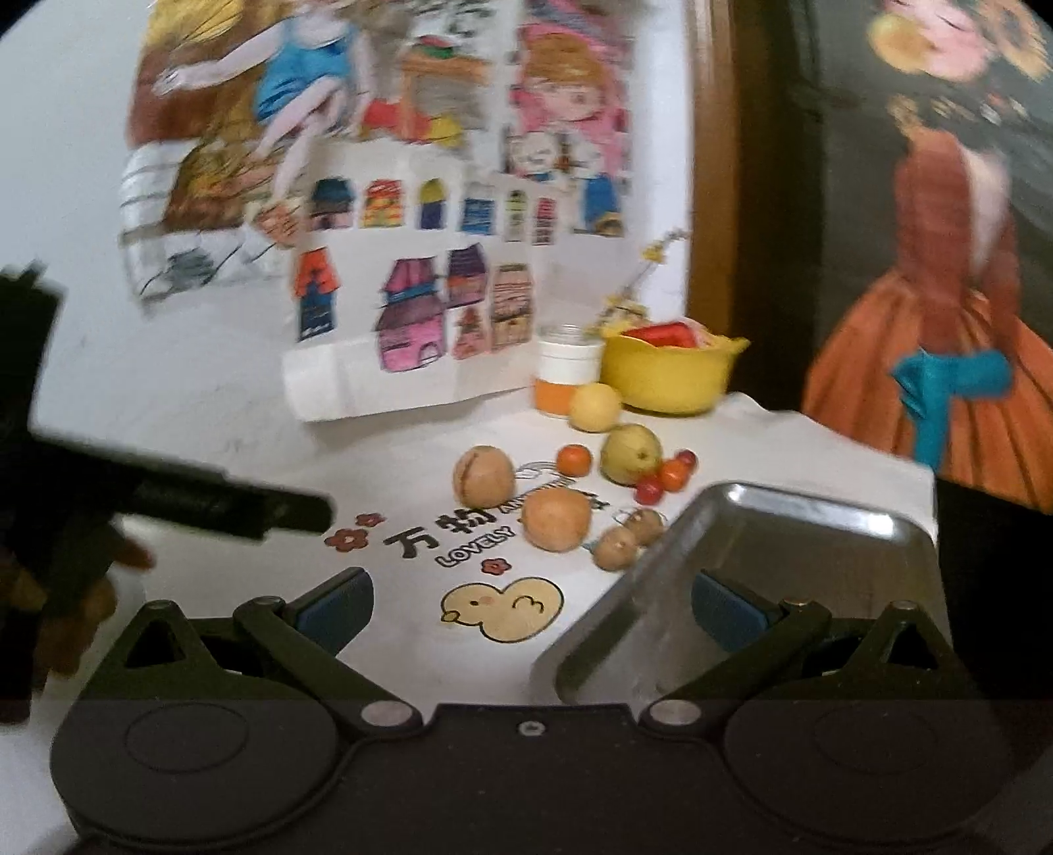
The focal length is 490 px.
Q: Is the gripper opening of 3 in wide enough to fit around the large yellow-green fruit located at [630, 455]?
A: Yes
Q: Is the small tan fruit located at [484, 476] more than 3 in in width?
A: No
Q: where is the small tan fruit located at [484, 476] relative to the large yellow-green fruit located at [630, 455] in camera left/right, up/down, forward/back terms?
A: 4.6 in to the left, then 0.6 in down, then 1.3 in back
